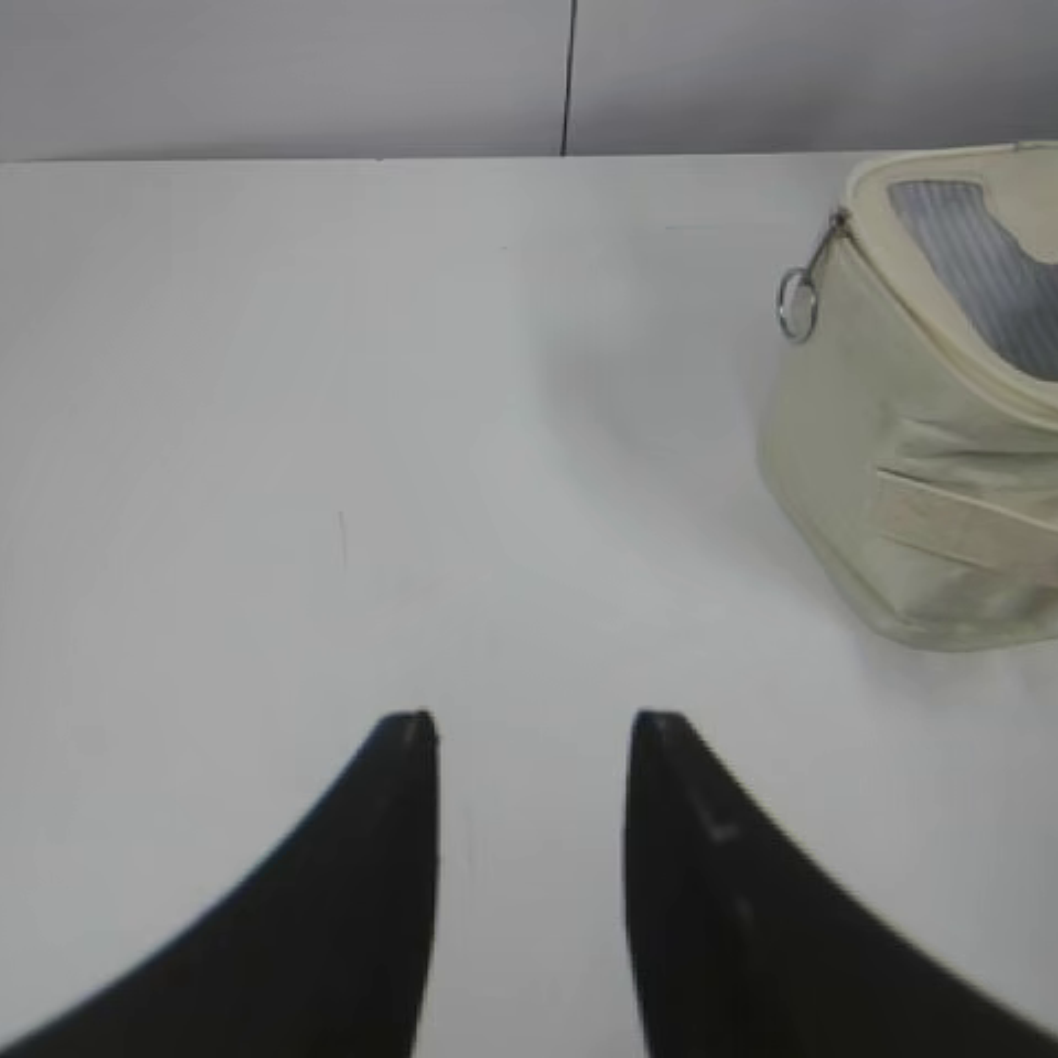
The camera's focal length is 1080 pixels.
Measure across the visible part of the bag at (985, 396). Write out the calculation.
True size ≈ 17.8 cm
Endpoints: (985, 148), (985, 649)
Size in pixels = 649 − 148 = 501 px
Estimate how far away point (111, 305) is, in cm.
50.8
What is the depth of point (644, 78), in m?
0.625
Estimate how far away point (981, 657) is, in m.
0.405
